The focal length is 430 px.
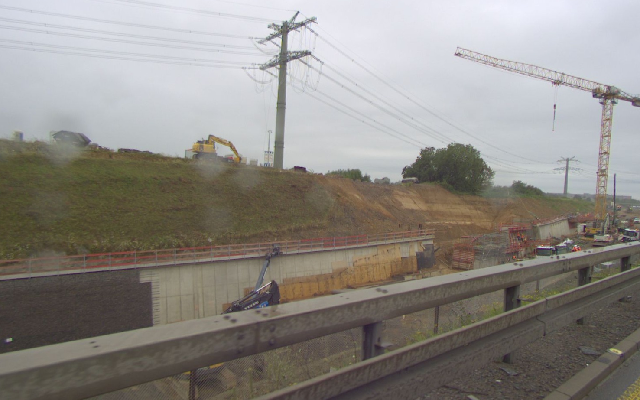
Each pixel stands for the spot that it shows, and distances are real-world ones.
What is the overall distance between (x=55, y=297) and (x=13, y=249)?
19.1 feet

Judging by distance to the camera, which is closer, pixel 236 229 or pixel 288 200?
pixel 236 229

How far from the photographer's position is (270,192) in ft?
194

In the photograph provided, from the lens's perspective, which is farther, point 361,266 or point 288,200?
point 288,200

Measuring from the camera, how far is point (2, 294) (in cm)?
3037

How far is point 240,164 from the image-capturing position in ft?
216

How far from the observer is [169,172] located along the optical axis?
5257 centimetres

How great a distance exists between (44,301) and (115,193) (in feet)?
50.7

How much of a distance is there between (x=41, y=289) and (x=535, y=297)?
1322 inches

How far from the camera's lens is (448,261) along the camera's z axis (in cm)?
7828

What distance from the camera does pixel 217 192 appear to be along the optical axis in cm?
5352

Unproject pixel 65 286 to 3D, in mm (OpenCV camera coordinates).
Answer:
(-19815, 6482, 32908)

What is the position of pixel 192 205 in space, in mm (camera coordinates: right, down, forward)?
(-14619, 636, 49030)

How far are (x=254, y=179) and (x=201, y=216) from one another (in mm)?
13780

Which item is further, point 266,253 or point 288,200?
point 288,200

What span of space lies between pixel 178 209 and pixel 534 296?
3651 cm

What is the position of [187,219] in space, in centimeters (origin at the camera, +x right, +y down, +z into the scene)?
(-1442, 206, 4646)

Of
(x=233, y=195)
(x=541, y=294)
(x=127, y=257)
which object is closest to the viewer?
(x=541, y=294)

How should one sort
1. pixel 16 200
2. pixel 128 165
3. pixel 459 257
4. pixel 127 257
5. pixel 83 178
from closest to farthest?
pixel 127 257, pixel 16 200, pixel 83 178, pixel 128 165, pixel 459 257

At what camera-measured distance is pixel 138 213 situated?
43.8 metres

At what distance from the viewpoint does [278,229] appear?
52.0 meters

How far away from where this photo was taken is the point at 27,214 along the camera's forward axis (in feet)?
123

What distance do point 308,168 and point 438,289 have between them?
28851 millimetres
